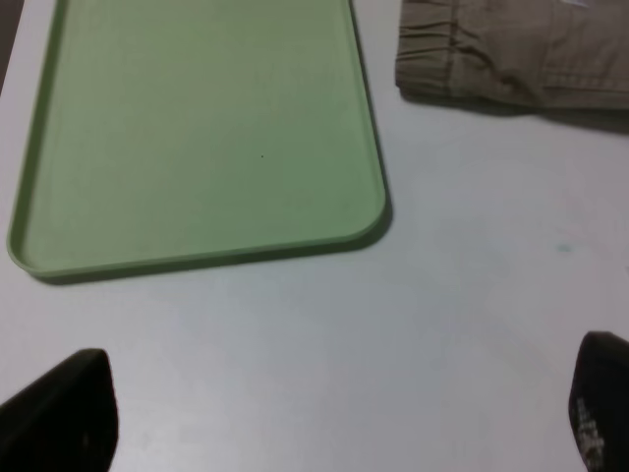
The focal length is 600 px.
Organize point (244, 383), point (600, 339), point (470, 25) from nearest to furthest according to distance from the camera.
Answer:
point (600, 339) → point (244, 383) → point (470, 25)

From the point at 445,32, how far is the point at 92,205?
27.3 centimetres

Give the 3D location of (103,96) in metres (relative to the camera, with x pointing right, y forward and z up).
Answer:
(-0.165, 0.470, 0.106)

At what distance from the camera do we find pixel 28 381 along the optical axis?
356mm

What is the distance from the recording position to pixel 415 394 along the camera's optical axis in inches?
13.35

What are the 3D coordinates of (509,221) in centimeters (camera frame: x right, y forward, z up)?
(12.9, 39.6, 0.8)

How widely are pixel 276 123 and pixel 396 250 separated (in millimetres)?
137

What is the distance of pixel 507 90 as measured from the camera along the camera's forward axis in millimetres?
426

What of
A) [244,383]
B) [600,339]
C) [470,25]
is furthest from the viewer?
[470,25]

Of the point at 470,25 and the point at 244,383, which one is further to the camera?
the point at 470,25

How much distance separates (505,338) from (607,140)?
175 mm

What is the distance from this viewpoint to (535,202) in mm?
402

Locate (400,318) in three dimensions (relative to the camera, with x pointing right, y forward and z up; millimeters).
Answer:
(52, 364, -52)

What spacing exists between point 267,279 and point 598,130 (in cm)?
25.9

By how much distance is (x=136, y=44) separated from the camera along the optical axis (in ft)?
1.641

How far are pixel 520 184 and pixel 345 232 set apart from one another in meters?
0.126

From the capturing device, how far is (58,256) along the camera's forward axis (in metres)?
0.395

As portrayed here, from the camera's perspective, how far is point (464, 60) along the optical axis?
42.2cm

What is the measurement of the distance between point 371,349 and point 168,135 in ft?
0.723

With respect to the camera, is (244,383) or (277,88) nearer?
(244,383)

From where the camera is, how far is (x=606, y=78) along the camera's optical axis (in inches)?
15.89

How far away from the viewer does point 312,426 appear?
33.3 centimetres
